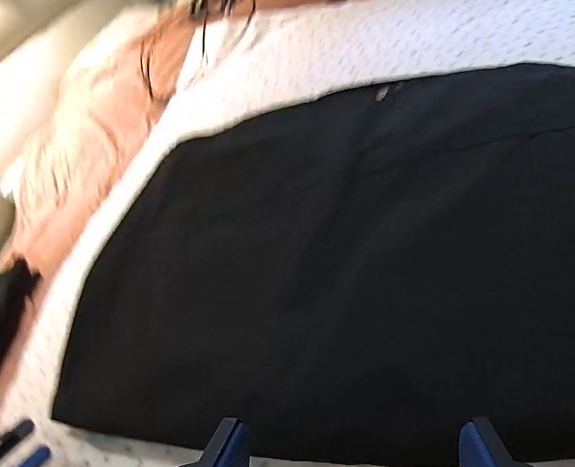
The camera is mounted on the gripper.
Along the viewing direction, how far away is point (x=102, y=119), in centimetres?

85.3 cm

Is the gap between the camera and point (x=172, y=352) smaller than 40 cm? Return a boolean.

true

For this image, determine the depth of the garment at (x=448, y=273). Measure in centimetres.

22.7 cm

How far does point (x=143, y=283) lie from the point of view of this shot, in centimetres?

37.9 cm

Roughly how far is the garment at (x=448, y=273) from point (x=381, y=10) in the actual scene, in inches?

23.0 in

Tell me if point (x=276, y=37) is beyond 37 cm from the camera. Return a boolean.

true

